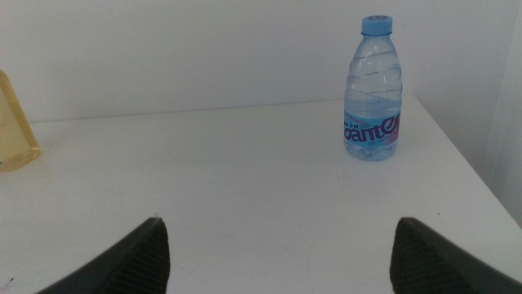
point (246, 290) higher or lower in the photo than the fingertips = lower
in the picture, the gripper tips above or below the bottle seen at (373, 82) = below
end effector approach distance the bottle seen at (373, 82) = 304 mm
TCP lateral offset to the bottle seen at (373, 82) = right by 116 mm
